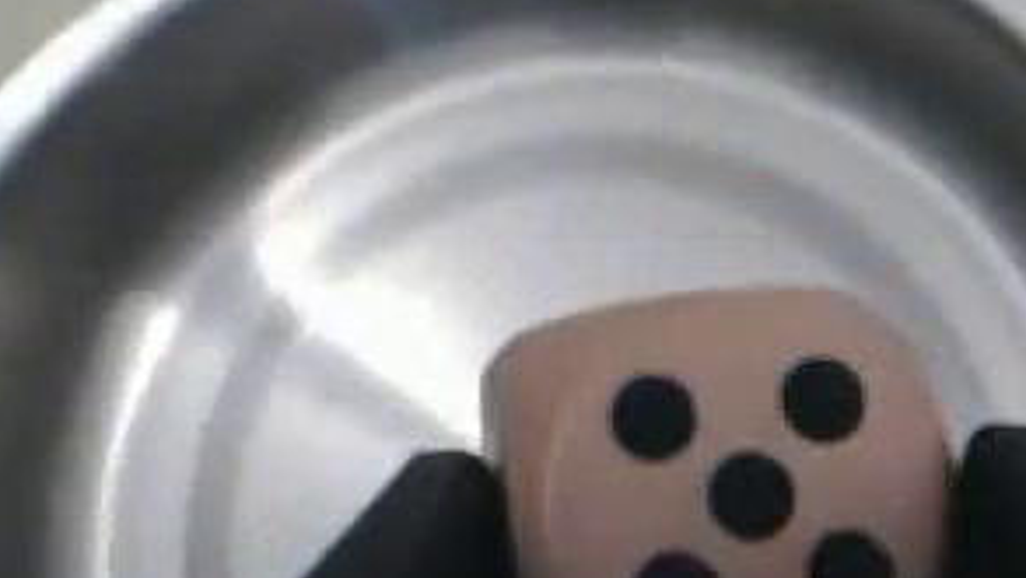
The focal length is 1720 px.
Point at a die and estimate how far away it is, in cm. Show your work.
Pixel: (719, 460)
Edge pixels: (515, 536), (946, 492)
Span in the image = sqrt((946 - 515)^2 + (536 - 492)^2) = 433 px
Physical span ≈ 2.9 cm
Distance = focal length * physical span / span in the image = 1720 * 2.9 / 433 = 11.5 cm
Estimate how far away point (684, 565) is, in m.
0.113
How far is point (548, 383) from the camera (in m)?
0.115
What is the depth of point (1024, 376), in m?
0.238
